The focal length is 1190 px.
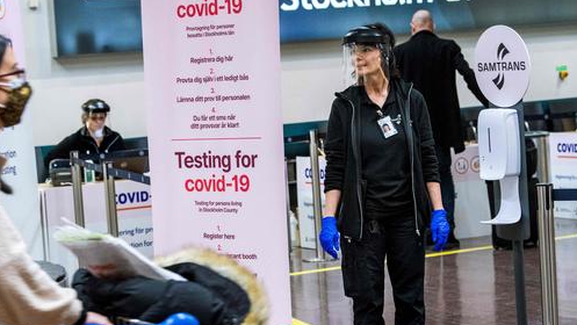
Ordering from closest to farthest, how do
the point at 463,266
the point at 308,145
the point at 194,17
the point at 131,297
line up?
the point at 131,297 → the point at 194,17 → the point at 463,266 → the point at 308,145

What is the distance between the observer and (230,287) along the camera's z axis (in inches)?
136

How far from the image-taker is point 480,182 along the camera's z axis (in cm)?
1190

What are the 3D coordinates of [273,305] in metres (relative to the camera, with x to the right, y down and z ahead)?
(-0.07, 0.68, 5.67)

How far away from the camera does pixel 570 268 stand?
966cm

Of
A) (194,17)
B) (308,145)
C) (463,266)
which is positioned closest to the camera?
(194,17)

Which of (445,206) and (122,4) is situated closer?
(445,206)

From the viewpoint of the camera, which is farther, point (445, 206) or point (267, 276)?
point (445, 206)

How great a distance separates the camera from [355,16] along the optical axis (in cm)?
1425

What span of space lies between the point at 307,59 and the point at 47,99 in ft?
10.4

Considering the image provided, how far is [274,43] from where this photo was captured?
18.1ft

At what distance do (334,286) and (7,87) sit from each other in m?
6.56

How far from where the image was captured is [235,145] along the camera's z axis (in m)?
5.61

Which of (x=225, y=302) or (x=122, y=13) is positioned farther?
(x=122, y=13)

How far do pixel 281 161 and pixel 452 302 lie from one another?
3.34 metres

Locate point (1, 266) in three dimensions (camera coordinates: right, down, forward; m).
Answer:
(-0.71, 0.26, 2.94)

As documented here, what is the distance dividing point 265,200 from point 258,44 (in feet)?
2.39

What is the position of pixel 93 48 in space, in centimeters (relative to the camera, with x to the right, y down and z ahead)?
(-211, -124, 1285)

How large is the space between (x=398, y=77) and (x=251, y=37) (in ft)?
2.62

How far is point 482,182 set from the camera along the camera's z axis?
38.8ft

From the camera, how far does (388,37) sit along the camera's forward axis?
5.80 meters

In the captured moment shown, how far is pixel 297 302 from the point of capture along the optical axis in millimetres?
8887

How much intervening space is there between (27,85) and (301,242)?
8.64 metres
